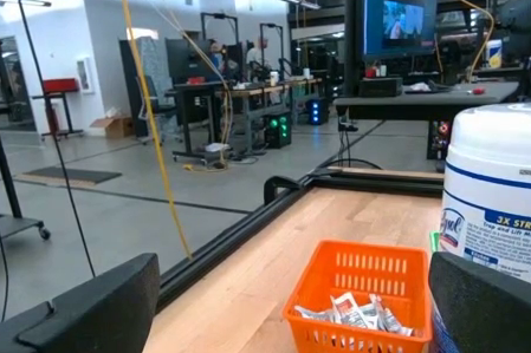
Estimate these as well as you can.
What's the along-axis gap between the gripper tips and the orange tray near (x=363, y=269), in m?
Around 0.258 m.

what correction lines the end effector up with the orange tray near (x=363, y=269)? horizontal and vertical
Report lengths in m.
0.101 m right; 0.153 m down.

